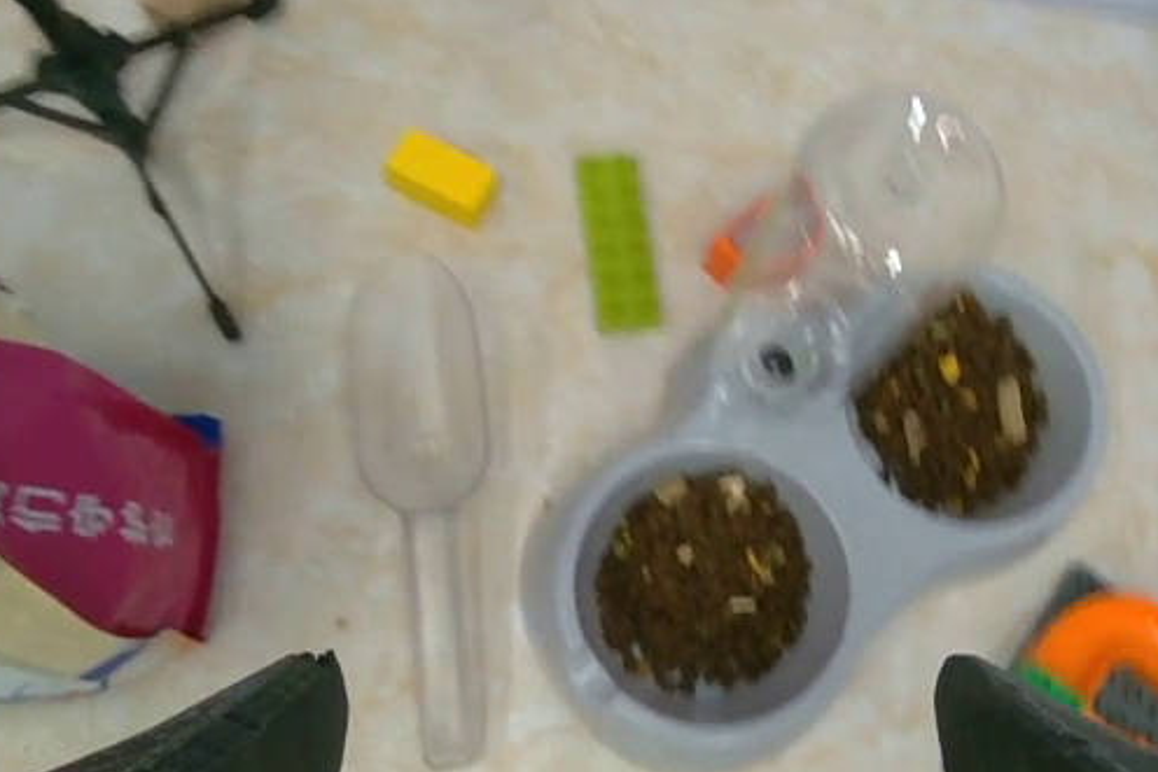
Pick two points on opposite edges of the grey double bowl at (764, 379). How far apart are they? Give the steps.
True span ≈ 29.8 cm
Edge pixels: (563, 689), (1046, 299)
Span in pixels = √((1046 - 563)² + (689 - 299)²) = 621 px
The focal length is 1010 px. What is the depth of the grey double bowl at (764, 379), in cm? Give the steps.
Depth = focal length · true span / span in pixels = 1010 · 29.8 / 621 = 48.5 cm
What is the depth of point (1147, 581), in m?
0.520
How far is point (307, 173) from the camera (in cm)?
51.3
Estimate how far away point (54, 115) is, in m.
0.493
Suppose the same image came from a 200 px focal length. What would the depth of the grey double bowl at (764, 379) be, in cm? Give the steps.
Depth = focal length · true span / span in pixels = 200 · 29.8 / 621 = 9.6 cm
